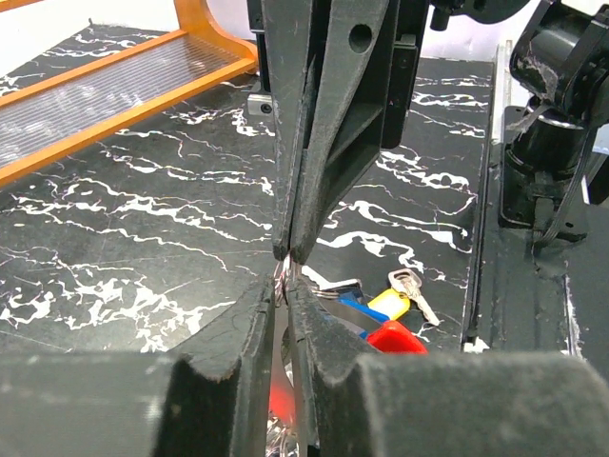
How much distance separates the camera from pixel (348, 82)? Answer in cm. Around 14.3 cm
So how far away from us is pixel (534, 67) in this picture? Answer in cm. Around 34.8 cm
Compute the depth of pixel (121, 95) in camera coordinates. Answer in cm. Around 54.6 cm
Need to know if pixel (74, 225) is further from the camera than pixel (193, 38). No
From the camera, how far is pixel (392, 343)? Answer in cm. Around 15.8 cm
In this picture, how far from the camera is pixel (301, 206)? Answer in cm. Around 14.8 cm
